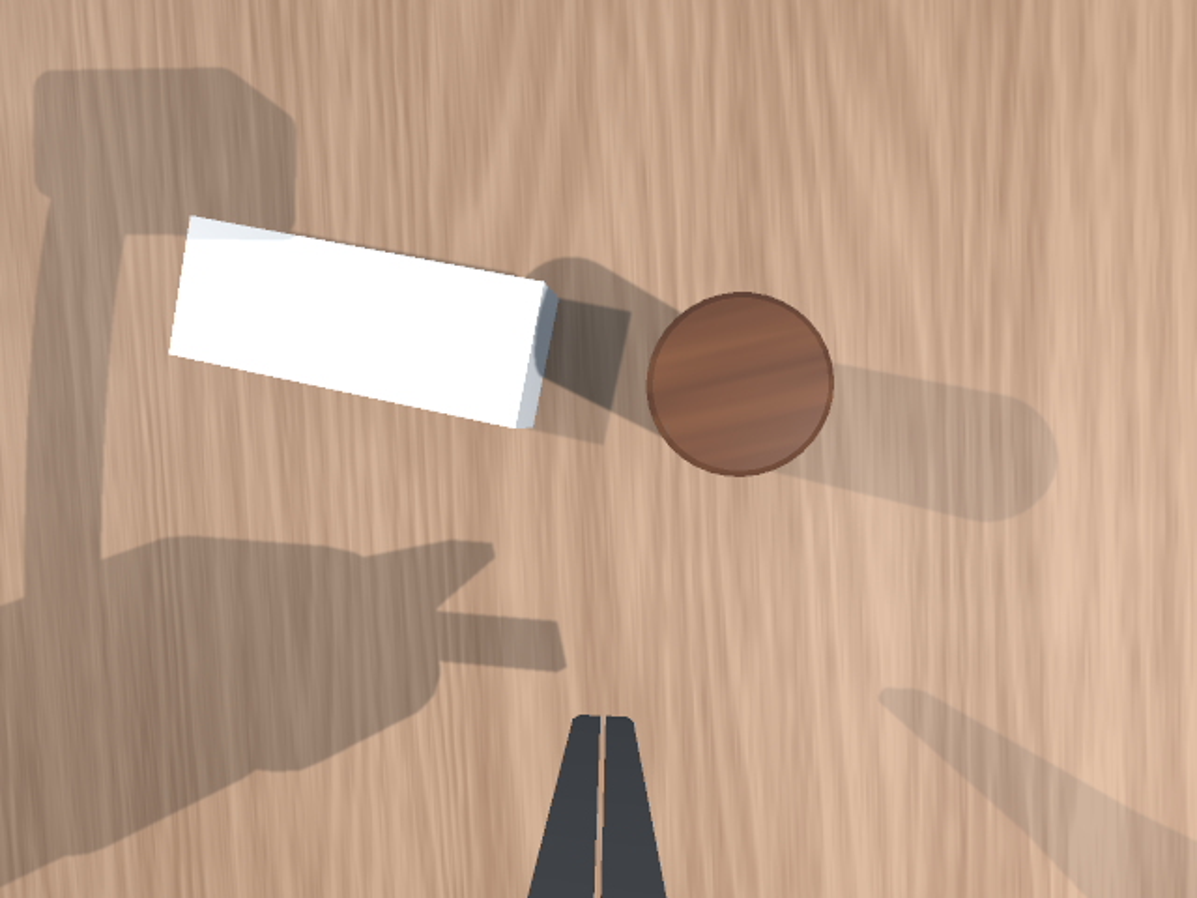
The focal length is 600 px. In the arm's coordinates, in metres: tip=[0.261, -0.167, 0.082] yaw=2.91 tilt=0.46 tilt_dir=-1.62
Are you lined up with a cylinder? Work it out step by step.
Cylinder: at (739, 384)
Going straight down, the gripper lands at: (628, 605)
Gap right in the picture ~ 0.024 m
Gap up in the picture ~ 0.065 m
Picture right, in the arm's axes = (cos(yaw), sin(yaw)) = (cos(2.91), sin(2.91)) = (-0.973, 0.230)
Picture up, in the arm's axes = (-sin(yaw), cos(yaw)) = (-0.230, -0.973)
Move = gap right * picture right + gap up * picture up = 0.024 * (-0.973, 0.230) + 0.065 * (-0.230, -0.973) = (-0.038, -0.058) m
Goal = tip + move = (0.261, -0.167) + (-0.038, -0.058) = (0.223, -0.225) m
Length of the move = sqrt((-0.038)**2 + (-0.058)**2) = 0.069 m
Lined up (within 0.02 m)? 0.069 >= 0.02, so no
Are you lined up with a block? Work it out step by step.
Block: at (365, 322)
Going straight down, the gripper lands at: (628, 605)
Gap right in the picture ~ -0.075 m
Gap up in the picture ~ 0.084 m
Picture right, in the arm's axes = (cos(yaw), sin(yaw)) = (cos(2.91), sin(2.91)) = (-0.973, 0.230)
Picture up, in the arm's axes = (-sin(yaw), cos(yaw)) = (-0.230, -0.973)
Move = gap right * picture right + gap up * picture up = -0.075 * (-0.973, 0.230) + 0.084 * (-0.230, -0.973) = (0.054, -0.099) m
Goal = tip + move = (0.261, -0.167) + (0.054, -0.099) = (0.315, -0.266) m
Length of the move = sqrt(0.054**2 + (-0.099)**2) = 0.113 m
Lined up (within 0.02 m)? 0.113 >= 0.02, so no
